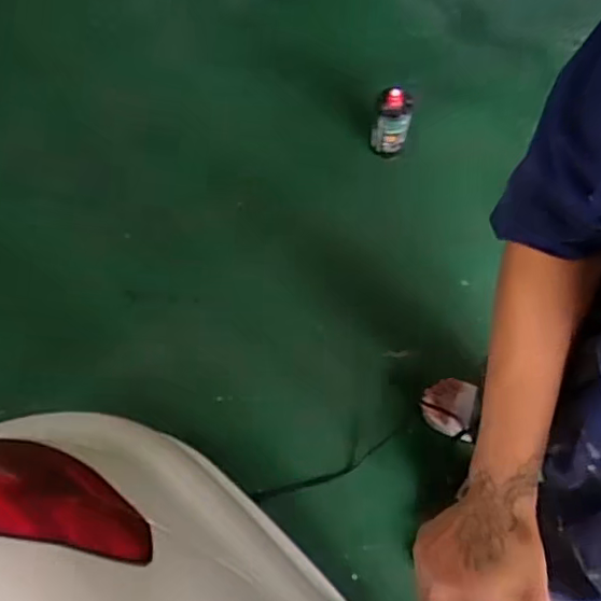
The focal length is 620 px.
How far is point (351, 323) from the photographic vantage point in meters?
1.457

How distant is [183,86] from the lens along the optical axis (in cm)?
149.9

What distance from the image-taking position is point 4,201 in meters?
1.591

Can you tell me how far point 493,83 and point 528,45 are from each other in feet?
0.548

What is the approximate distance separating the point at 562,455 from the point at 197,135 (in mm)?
1282

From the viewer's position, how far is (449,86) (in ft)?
5.153

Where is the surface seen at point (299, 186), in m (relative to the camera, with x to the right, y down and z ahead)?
(-0.001, -0.283, 1.544)

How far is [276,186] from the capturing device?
60.63 inches

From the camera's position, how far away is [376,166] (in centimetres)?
154.1

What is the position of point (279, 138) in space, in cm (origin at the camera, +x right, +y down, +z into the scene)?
(-5.2, -40.3, 154.2)

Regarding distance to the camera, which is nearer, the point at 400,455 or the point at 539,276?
the point at 539,276

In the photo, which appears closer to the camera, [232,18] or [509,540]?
[509,540]

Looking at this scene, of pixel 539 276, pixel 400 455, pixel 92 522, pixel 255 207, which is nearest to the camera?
pixel 539 276

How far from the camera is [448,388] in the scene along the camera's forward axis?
138.5cm

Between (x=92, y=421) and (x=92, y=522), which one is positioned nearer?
(x=92, y=522)

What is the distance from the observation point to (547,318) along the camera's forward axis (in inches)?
17.78

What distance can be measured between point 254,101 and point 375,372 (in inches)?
28.24

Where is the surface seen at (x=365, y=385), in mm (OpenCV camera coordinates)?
(149, 193, 1425)

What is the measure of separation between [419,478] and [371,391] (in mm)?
215

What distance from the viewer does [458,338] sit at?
1.419m

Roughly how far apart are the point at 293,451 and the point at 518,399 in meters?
0.986

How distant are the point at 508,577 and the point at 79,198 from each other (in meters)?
1.436

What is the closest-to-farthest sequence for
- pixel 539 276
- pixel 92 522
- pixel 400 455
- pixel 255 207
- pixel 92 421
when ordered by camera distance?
pixel 539 276 < pixel 92 522 < pixel 92 421 < pixel 400 455 < pixel 255 207
